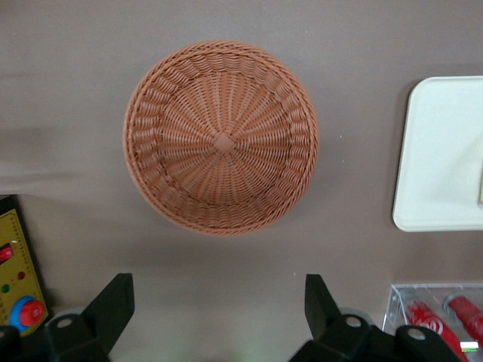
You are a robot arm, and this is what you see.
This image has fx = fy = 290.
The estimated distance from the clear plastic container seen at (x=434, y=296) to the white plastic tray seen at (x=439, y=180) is 0.246 metres.
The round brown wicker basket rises 0.059 metres from the table.
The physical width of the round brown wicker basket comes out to 0.288 metres.
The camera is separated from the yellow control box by 0.503 metres.
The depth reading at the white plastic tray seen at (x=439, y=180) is 0.514 metres.
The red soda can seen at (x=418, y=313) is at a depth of 0.523 metres.
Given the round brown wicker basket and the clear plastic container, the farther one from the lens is the clear plastic container.
